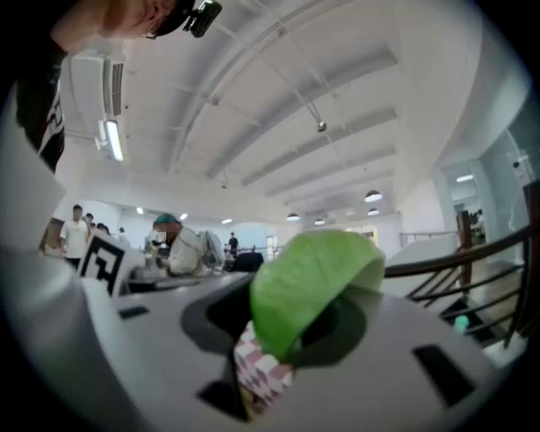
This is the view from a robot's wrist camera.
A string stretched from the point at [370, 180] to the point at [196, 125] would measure 6.5 metres.
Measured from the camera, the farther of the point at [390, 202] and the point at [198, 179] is the point at [390, 202].
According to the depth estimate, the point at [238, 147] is 3.3 metres from the camera.
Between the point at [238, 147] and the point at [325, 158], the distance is 2.9 metres.
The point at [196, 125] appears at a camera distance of 2.0 metres.
